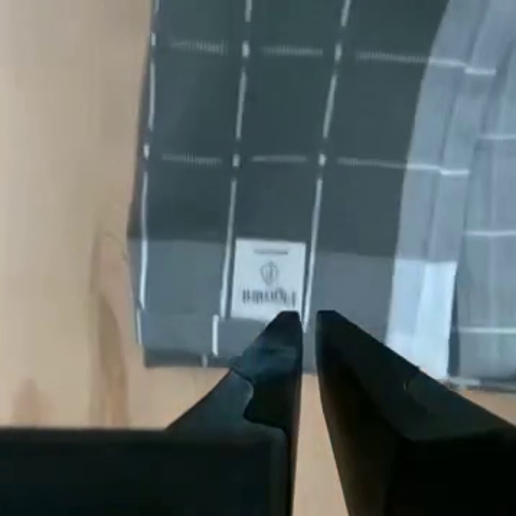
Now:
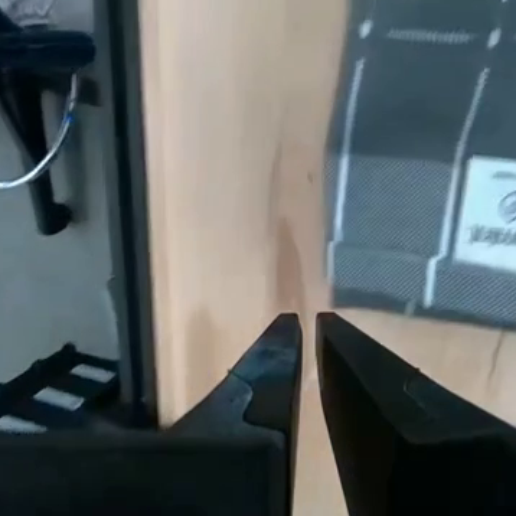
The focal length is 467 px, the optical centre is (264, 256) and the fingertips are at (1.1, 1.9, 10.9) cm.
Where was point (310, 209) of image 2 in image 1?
[123, 285]
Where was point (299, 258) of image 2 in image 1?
[118, 329]
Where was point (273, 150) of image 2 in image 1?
[91, 238]
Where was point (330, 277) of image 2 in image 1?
[140, 340]
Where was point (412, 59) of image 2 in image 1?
[184, 173]
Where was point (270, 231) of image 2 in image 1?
[91, 305]
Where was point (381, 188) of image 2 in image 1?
[173, 265]
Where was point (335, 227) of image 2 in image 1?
[140, 297]
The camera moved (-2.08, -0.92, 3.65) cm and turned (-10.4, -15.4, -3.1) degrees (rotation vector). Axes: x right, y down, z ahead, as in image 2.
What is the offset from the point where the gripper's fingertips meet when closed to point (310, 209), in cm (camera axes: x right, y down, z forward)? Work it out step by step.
Match in image 1: (123, 285)
Lens distortion: small
Corrected for the turn = (123, 285) rotated by (10.4, 15.4, 3.1) degrees = (253, 196)
Parallax in x = 253 - 310 = -57 px
Pixels from centre = 253 - 264 = -11 px
Depth = (focal length * move right - pixels from centre * move ahead) / parallax = (467 * (-2.08) - (-11) * 3.65) / (-57) = (-971.36 - (-40.15)) / (-57) = -931.21 / (-57) = 16.3 cm
Right of the camera = (x - centre x) * depth / focal length = (310 - 264) * 16.3 / 467 = 1.6 cm
Down from the camera = (y - centre y) * depth / focal length = (209 - 256) * 16.3 / 467 = -1.6 cm
Offset = (right, down, depth) - fingertips = (1.6, -1.6, 16.3) - (1.1, 1.9, 10.9) = (0.5, -3.5, 5.4) cm
Between the fingers? no
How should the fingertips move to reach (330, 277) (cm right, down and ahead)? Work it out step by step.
Match in image 1: (140, 340)
Lens distortion: small
Corrected for the turn = (140, 340) rotated by (10.4, 15.4, 3.1) degrees = (268, 249)
Parallax in x = 268 - 330 = -62 px
Pixels from centre = 268 - 264 = 4 px
Depth = (focal length * move right - pixels from centre * move ahead) / parallax = (467 * (-2.08) - 4 * 3.65) / (-62) = (-971.36 - 14.6) / (-62) = -985.96 / (-62) = 15.9 cm
Right of the camera = (x - centre x) * depth / focal length = (330 - 264) * 15.9 / 467 = 2.2 cm
Down from the camera = (y - centre y) * depth / focal length = (277 - 256) * 15.9 / 467 = 0.7 cm
Offset = (right, down, depth) - fingertips = (2.2, 0.7, 15.9) - (1.1, 1.9, 10.9) = (1.1, -1.2, 5.0) cm
Between the fingers? no
